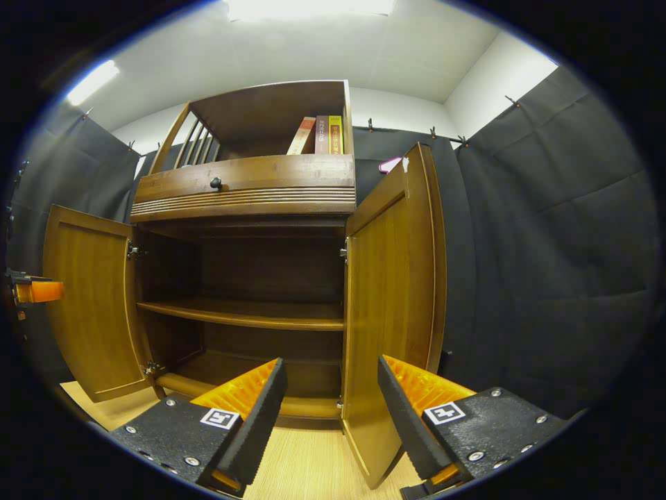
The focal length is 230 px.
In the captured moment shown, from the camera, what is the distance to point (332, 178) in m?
0.43

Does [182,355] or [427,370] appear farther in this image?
[182,355]

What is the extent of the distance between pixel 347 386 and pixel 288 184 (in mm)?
489

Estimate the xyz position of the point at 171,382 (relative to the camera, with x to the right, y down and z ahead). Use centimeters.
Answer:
(-47.2, 44.0, 40.3)

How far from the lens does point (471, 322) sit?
2.855ft

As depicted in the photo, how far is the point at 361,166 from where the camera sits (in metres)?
1.02

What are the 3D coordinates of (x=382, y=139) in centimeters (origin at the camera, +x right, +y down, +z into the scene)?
(28.1, -69.5, 106.7)

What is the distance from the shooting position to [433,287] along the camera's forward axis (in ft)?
0.43

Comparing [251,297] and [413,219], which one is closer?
[413,219]

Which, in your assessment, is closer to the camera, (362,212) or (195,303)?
(362,212)

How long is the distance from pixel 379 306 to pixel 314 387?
54.0 centimetres

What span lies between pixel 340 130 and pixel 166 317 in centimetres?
89.3

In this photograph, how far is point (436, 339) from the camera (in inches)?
5.01

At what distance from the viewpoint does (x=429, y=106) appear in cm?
173.9

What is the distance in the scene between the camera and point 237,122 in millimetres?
731

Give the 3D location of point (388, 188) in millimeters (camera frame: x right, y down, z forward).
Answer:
(57, -70, 211)

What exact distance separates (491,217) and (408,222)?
99.7 cm

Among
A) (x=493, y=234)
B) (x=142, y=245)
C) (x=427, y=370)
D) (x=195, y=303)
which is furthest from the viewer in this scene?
(x=493, y=234)

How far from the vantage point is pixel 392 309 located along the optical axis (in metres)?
0.20

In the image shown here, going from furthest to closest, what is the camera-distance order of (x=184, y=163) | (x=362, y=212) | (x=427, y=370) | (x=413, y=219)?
(x=184, y=163), (x=362, y=212), (x=413, y=219), (x=427, y=370)

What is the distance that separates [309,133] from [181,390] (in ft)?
3.18

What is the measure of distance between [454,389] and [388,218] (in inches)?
7.40

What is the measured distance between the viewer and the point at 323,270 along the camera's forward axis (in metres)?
0.81
